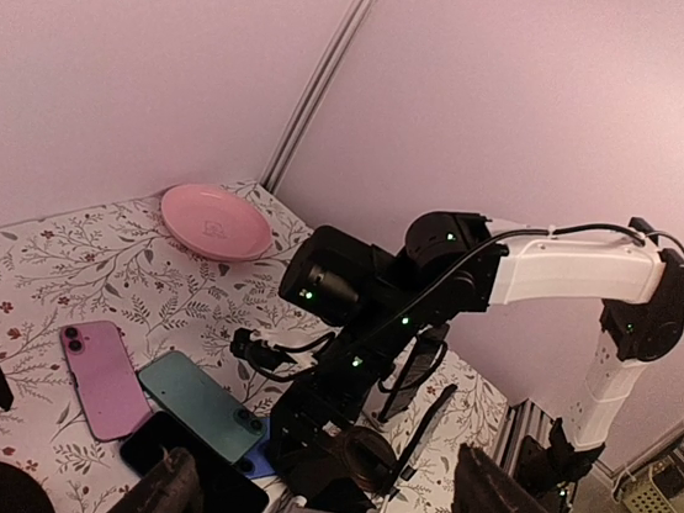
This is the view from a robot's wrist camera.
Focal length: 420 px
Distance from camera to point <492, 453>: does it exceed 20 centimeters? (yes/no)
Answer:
Yes
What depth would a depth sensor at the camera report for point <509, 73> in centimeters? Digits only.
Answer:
64.6
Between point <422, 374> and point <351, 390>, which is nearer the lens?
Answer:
point <351, 390>
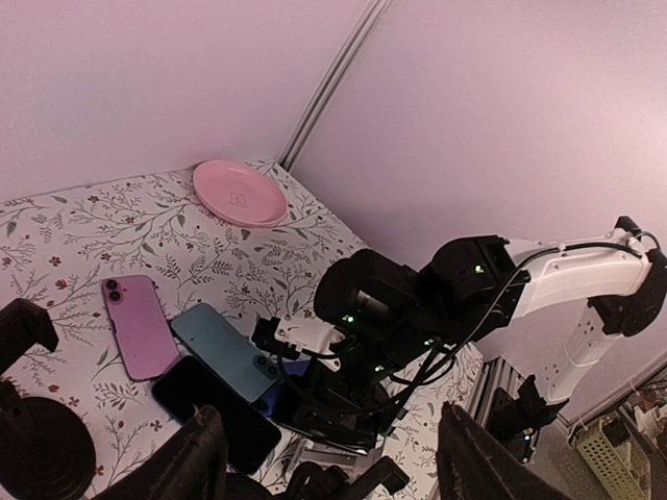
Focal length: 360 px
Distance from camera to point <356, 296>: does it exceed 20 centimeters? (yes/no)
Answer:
Yes
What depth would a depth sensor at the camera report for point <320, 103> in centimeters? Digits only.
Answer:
82.1
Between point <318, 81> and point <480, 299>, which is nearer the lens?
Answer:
point <480, 299>
